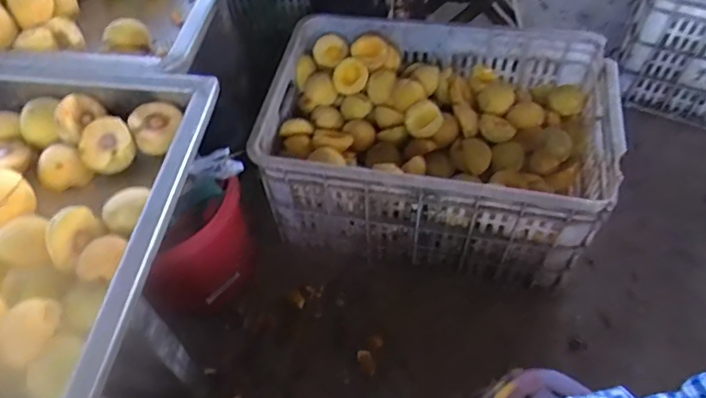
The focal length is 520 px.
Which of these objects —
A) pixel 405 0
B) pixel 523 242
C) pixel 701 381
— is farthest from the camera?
pixel 405 0

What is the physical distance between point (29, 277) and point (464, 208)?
55.5 centimetres

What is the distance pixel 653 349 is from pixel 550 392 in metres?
0.684

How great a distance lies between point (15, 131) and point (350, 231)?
0.510 meters

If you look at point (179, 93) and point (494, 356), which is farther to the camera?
point (494, 356)

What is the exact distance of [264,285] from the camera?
37.45 inches

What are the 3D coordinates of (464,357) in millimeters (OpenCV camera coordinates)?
(214, 305, 998)

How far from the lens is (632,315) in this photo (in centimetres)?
94.9

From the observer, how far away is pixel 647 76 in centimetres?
117.3

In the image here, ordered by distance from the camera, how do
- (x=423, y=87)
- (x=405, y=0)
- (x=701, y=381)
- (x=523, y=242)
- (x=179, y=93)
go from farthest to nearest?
1. (x=405, y=0)
2. (x=423, y=87)
3. (x=523, y=242)
4. (x=179, y=93)
5. (x=701, y=381)

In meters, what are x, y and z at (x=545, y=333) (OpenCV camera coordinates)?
(0.345, 0.242, 0.943)

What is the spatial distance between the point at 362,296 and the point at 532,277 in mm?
312

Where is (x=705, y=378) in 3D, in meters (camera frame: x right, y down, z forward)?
(0.205, 0.105, 0.308)

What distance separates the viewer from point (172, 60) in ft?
2.015

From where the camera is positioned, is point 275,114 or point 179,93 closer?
point 179,93

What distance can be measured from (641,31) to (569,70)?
0.291 meters

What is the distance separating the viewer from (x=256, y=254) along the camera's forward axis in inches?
36.97

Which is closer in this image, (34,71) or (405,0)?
(34,71)

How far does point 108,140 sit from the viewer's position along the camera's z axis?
58.4cm

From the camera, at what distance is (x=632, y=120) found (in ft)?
4.179

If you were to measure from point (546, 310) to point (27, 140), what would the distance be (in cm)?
82.9

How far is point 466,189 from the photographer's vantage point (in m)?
0.721

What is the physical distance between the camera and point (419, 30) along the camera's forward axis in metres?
0.949
